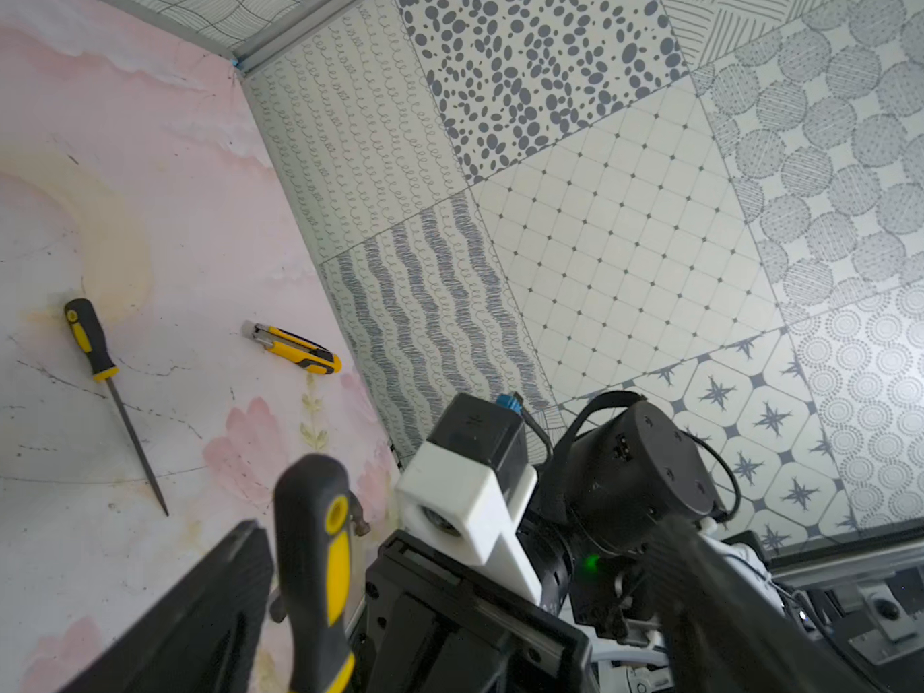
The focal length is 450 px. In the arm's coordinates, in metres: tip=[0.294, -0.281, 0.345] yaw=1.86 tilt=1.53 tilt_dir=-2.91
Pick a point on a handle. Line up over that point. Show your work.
Handle: pixel (316, 567)
Where the gripper would land: (321, 597)
Offset right in the picture ≈ -0.007 m
Offset up in the picture ≈ 0.002 m
Picture right, in the arm's axes = (cos(yaw), sin(yaw)) = (cos(1.86), sin(1.86)) = (-0.285, 0.958)
Picture up, in the arm's axes = (-sin(yaw), cos(yaw)) = (-0.958, -0.285)
Move = offset right × picture right + offset up × picture up = -0.007 × (-0.285, 0.958) + 0.002 × (-0.958, -0.285) = (0.000, -0.007) m
Goal = tip + move = (0.294, -0.281) + (0.000, -0.007) = (0.294, -0.288) m
Distance to move = √(0.000² + (-0.007)²) = 0.007 m
Lined up before the move (within 0.02 m)? 0.007 < 0.02, so yes
